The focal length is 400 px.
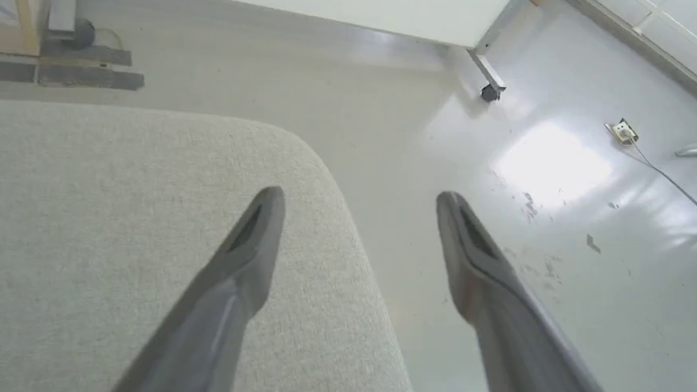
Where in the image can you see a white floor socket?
(624, 132)

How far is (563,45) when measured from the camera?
80.20 inches

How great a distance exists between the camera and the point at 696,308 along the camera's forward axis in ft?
3.84

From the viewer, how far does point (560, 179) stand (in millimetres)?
1261

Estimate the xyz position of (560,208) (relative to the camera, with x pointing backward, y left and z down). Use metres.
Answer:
(-1.172, -0.621, 0.036)

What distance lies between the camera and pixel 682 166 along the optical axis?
1.72 m

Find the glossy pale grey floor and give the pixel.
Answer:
[552,180]

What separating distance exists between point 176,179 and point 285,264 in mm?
108

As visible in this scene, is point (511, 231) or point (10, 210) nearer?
point (10, 210)

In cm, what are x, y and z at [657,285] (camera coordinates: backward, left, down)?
(-115.4, -88.6, 25.7)

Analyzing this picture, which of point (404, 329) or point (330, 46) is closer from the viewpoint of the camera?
point (404, 329)

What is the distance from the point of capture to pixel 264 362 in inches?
10.18

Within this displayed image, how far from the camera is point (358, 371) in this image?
0.933 feet

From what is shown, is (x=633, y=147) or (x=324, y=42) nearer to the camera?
(x=324, y=42)

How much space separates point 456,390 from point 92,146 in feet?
2.15

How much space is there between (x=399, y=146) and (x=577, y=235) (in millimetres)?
575

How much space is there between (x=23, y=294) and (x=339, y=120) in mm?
820

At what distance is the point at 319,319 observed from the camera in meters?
0.29

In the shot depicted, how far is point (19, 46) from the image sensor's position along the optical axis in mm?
642
